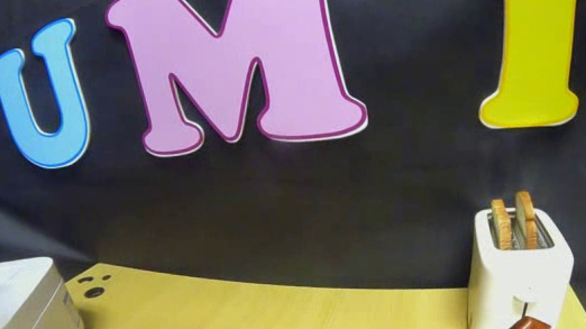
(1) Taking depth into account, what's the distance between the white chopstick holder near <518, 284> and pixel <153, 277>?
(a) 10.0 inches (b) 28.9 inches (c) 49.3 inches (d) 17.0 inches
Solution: (b)
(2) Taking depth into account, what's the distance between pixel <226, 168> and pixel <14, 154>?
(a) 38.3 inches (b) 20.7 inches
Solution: (b)
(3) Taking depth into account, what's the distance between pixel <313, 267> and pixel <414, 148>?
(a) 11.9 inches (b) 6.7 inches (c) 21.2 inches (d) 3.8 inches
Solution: (a)
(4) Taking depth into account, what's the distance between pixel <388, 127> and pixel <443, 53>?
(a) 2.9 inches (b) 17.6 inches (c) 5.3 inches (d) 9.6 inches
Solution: (c)
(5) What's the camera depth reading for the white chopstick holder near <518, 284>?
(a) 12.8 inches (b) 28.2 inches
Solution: (a)
